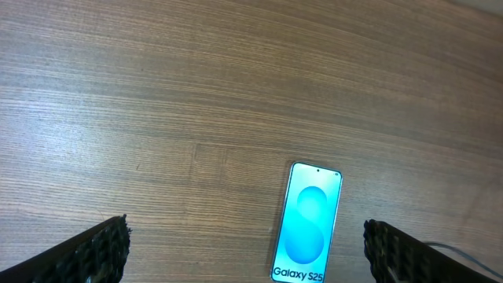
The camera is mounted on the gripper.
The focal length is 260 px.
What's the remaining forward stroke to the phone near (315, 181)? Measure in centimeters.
~19.6 cm

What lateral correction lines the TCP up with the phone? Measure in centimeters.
right 8.0 cm

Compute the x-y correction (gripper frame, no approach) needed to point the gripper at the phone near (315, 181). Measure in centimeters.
right 8.0 cm; down 11.4 cm

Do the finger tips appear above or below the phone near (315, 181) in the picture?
below

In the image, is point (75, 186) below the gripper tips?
no

